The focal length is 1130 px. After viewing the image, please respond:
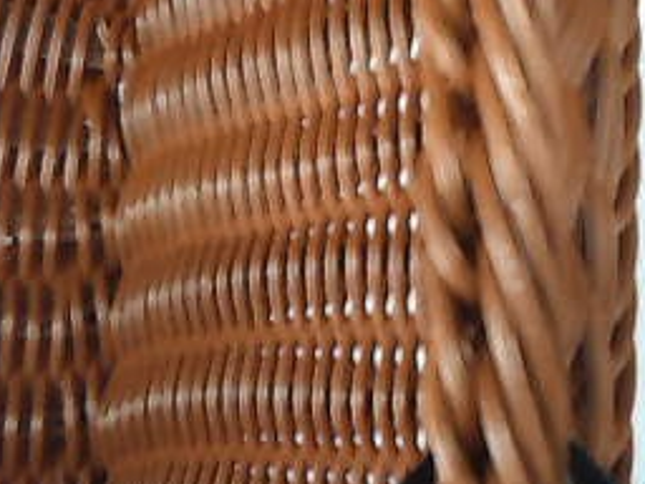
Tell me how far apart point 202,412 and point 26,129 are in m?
0.080

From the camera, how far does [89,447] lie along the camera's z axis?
0.870 feet

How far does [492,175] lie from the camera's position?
0.111 metres

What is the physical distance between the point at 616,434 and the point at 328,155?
10.0 cm

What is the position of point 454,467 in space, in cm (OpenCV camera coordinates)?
(1.3, 2.2, 10.9)

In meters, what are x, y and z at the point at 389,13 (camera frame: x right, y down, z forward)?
(0.012, -0.043, 0.213)

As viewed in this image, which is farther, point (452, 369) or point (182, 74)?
point (182, 74)

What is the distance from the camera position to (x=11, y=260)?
266 mm

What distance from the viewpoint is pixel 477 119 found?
0.375ft

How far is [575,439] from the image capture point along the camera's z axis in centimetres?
12.2

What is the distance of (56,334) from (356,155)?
0.301ft

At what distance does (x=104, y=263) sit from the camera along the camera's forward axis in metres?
0.272

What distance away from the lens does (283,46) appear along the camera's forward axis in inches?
9.17

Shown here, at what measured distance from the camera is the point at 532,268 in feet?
0.358

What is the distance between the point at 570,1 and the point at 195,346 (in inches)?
5.50

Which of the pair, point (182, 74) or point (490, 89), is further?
point (182, 74)

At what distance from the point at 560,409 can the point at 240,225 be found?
13.5 cm

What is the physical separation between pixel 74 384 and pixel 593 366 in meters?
0.165

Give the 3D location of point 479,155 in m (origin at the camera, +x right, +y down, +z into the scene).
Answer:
(0.016, -0.009, 0.113)

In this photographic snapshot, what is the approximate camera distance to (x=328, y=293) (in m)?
0.213
